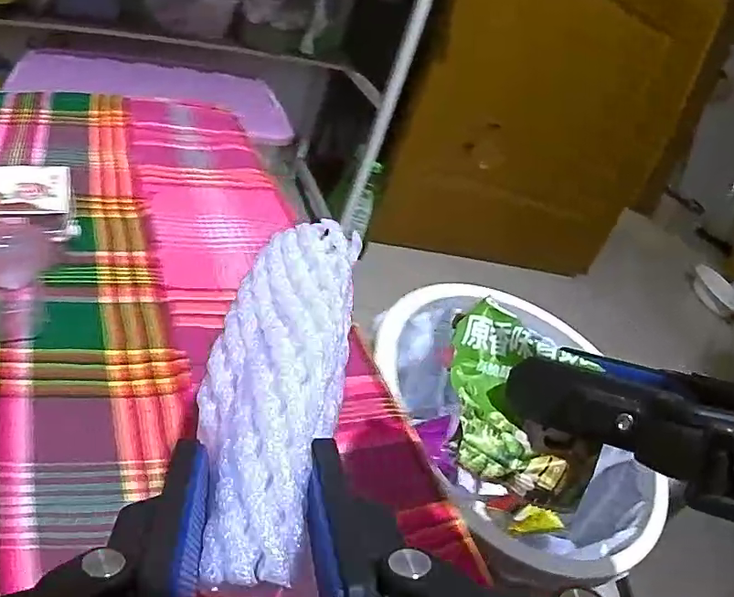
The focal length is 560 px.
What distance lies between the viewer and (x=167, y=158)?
0.386m

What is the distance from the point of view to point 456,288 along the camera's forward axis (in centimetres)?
43.3

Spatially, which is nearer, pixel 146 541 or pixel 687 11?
pixel 146 541

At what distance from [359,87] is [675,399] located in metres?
1.149

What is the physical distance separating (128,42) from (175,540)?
1258 mm

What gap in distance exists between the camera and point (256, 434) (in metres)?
0.109

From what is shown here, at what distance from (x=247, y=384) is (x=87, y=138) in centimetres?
34.2

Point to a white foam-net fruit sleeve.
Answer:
(281,401)

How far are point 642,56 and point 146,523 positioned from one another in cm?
159.8

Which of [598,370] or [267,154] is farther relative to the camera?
[267,154]

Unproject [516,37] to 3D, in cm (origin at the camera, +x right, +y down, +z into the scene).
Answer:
(36.7, -59.1, 117.0)

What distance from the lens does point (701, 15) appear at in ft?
4.050

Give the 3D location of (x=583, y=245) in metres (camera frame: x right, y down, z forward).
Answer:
(0.689, -0.165, 1.679)

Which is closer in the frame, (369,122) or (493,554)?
(493,554)

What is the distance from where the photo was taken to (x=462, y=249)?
59.99 inches

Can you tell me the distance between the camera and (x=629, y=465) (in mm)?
393

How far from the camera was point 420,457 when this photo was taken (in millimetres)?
255

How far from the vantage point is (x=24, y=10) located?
37.13 inches
